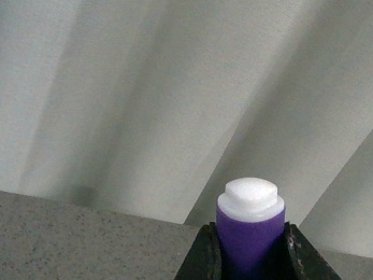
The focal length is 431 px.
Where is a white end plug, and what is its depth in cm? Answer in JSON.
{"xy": [251, 197], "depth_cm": 8.9}
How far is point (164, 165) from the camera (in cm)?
42.0
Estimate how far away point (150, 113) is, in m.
0.403
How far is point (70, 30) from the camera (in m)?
0.315
